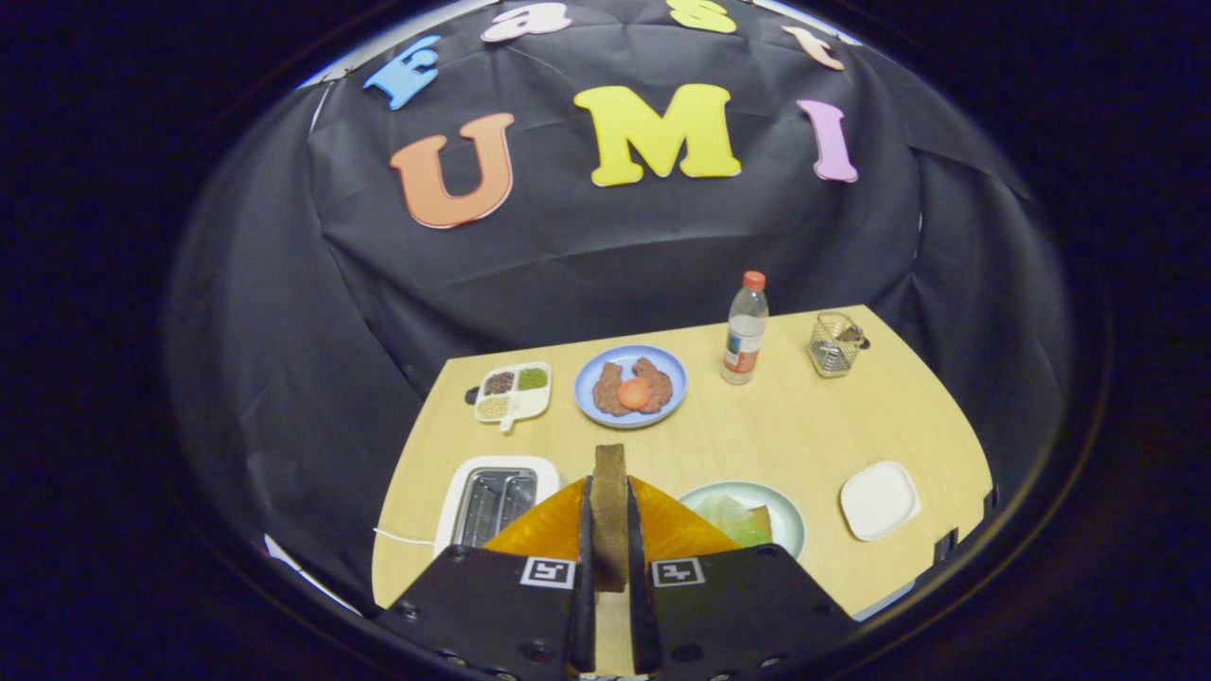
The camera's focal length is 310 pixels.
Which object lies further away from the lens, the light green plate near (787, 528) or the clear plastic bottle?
The clear plastic bottle is farther.

